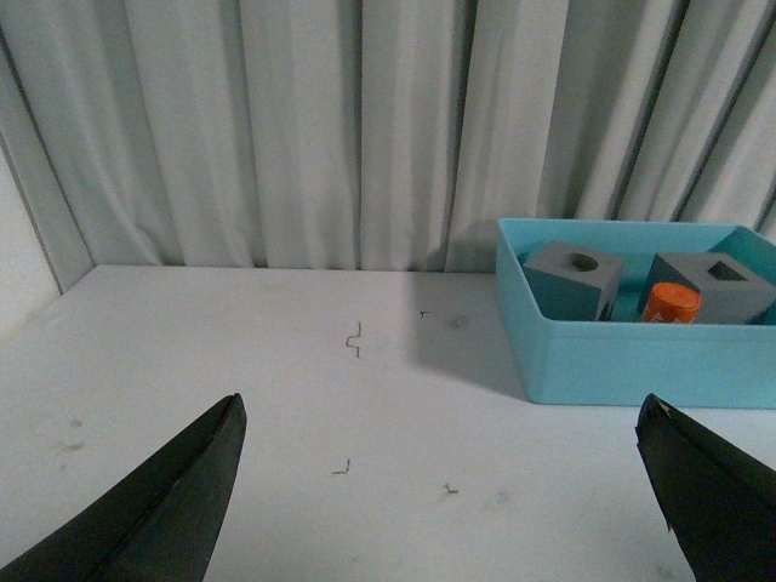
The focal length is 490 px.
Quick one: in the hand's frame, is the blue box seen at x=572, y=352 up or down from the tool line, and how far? Down by 18.7 centimetres.
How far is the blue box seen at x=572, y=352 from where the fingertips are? 36.5 centimetres.
